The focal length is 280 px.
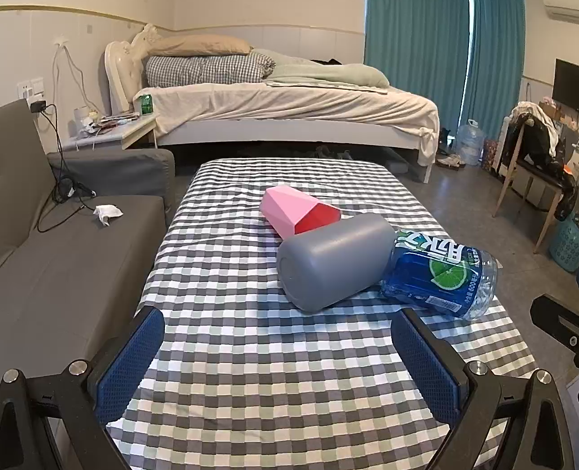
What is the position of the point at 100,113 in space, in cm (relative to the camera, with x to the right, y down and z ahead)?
(-111.3, -72.0, 124.6)

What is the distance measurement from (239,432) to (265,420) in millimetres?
21

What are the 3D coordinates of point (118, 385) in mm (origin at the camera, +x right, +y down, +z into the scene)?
(-52, 47, 63)

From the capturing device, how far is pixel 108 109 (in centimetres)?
132.5

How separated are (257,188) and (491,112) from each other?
140.04 inches

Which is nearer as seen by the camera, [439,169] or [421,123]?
[421,123]

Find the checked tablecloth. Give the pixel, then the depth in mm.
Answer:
(265,395), 178 mm

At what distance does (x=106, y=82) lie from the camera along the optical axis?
122.6 centimetres

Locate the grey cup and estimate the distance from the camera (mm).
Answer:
[335, 261], 220 mm

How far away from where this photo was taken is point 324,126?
154.9 centimetres

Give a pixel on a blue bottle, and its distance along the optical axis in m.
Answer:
(440,271), 0.217 m

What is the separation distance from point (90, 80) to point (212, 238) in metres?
1.50

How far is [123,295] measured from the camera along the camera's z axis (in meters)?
0.54

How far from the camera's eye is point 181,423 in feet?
0.49

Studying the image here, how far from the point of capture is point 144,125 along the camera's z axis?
3.784 feet

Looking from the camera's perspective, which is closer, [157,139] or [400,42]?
[157,139]

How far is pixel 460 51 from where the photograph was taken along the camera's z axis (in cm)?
249.9

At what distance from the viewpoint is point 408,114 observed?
59.29 inches

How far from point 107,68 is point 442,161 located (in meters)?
2.66

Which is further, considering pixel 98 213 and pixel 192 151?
pixel 192 151
